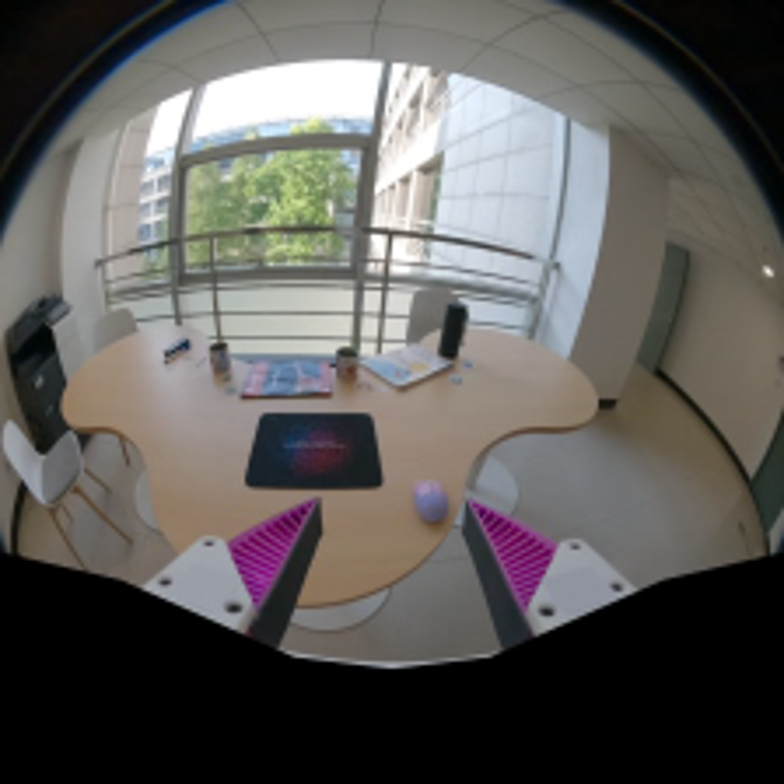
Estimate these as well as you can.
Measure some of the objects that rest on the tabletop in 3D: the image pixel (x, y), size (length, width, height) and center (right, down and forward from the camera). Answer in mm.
purple computer mouse: [428, 498], [71, 59, 35], [75, 221, 581] mm

